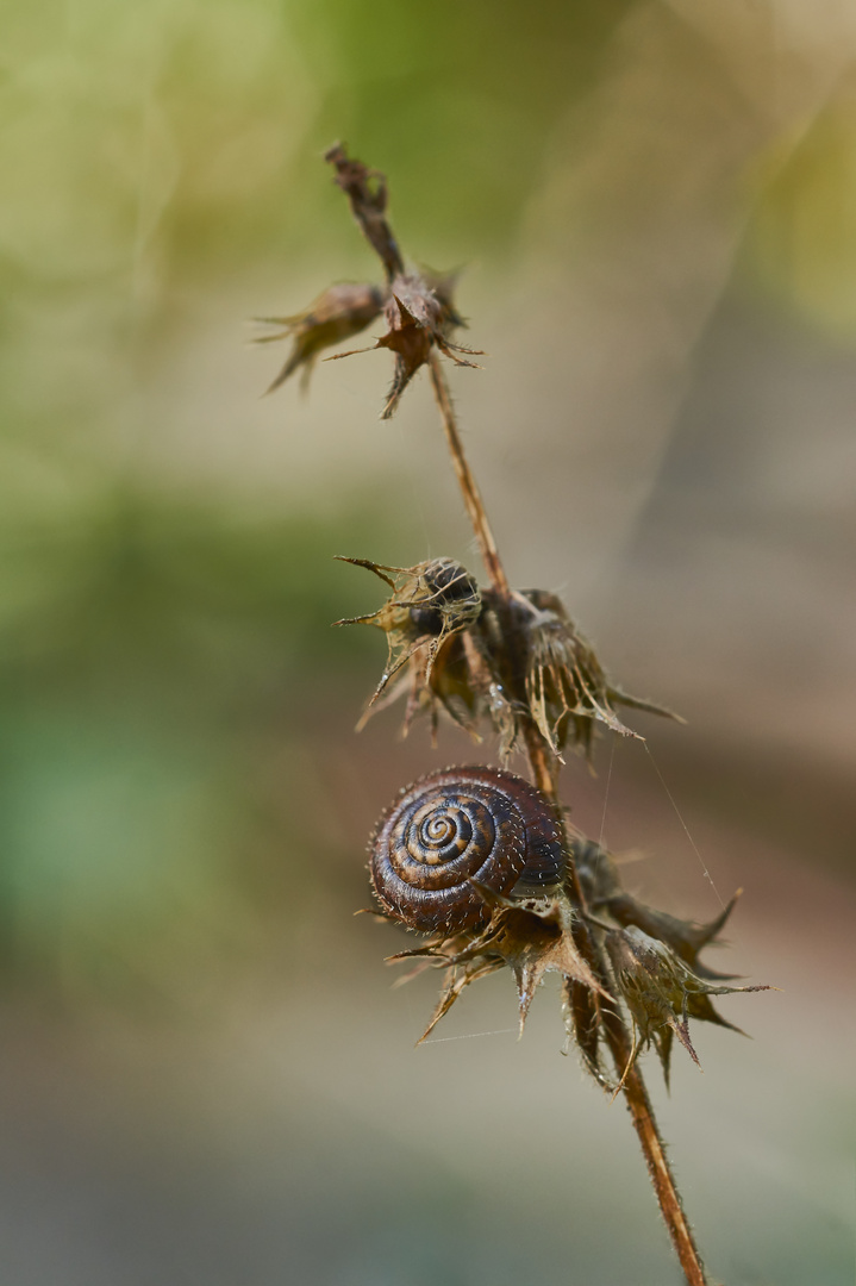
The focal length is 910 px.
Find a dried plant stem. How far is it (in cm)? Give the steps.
Pixel: (467, 480)
Endpoints: (431, 354), (503, 593)
Apparent size = √((503 - 431)² + (593 - 354)²) = 250 px
True size ≈ 1.1 cm
Depth = focal length · true size / apparent size = 910 · 1.1 / 250 = 4.0 cm
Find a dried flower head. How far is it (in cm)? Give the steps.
Pixel: (483, 663)
Endpoints: (348, 561), (676, 718)
Apparent size = √((676 - 348)² + (718 - 561)²) = 364 px
True size ≈ 1.5 cm
Depth = focal length · true size / apparent size = 910 · 1.5 / 364 = 3.8 cm
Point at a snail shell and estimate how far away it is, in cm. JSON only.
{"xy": [462, 847], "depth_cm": 3.3}
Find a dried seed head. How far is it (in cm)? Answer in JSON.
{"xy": [513, 949], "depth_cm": 3.4}
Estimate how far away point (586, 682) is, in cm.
3.8
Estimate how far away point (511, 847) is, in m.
0.033
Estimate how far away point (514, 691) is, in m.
0.039
